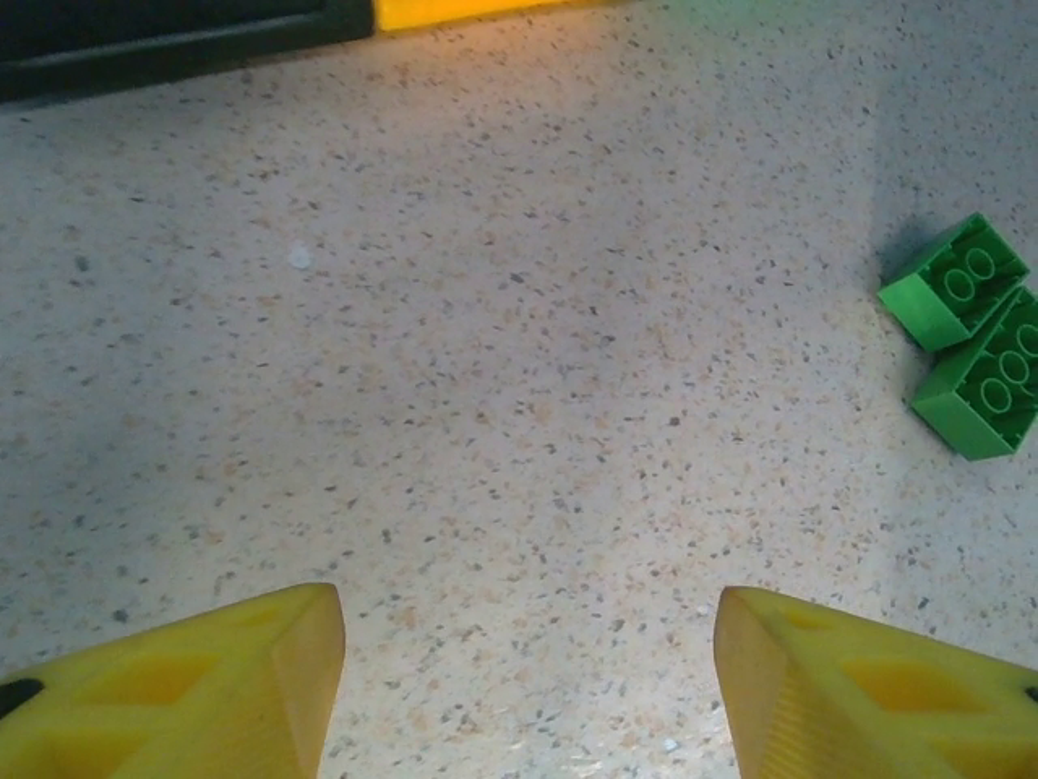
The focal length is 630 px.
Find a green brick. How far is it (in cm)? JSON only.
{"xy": [957, 283], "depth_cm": 24.3}
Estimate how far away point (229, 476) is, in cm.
18.5
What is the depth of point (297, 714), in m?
0.077
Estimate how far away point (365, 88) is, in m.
0.230
